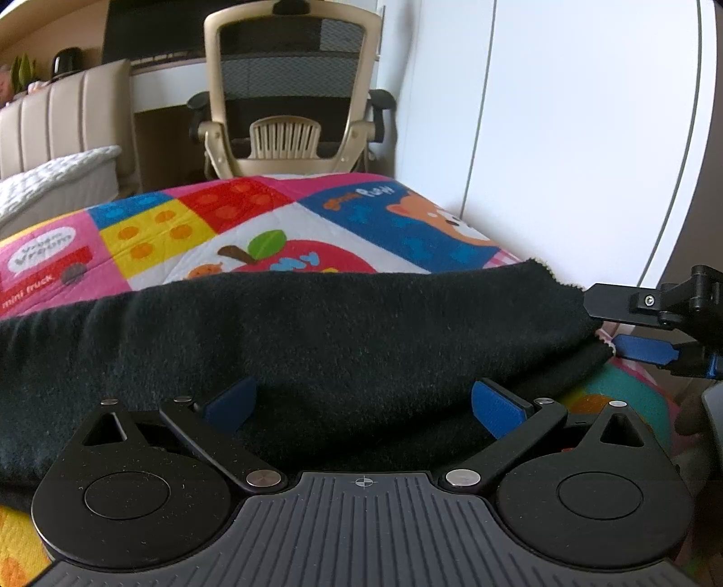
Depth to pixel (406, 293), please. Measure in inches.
about 8.3 inches
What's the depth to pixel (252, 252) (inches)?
about 10.6 inches
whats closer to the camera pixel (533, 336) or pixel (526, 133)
pixel (533, 336)
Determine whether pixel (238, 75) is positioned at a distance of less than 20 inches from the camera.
no
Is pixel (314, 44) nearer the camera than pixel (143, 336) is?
no
